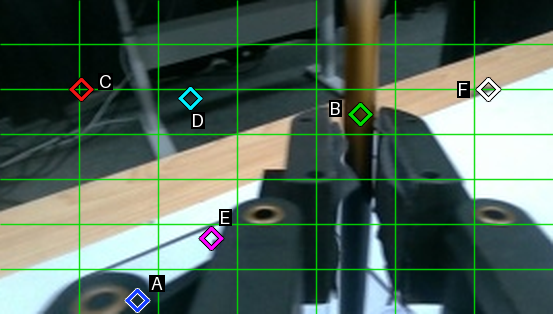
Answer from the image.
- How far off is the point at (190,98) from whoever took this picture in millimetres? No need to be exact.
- 1946 mm
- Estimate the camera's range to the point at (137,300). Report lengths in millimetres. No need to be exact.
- 63 mm
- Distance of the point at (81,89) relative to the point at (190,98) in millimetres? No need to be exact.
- 448 mm
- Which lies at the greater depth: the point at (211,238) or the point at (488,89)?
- The point at (488,89)
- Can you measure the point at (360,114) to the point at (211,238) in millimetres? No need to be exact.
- 195 mm
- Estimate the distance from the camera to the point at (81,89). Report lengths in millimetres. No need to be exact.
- 1956 mm
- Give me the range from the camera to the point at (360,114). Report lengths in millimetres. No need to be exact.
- 106 mm
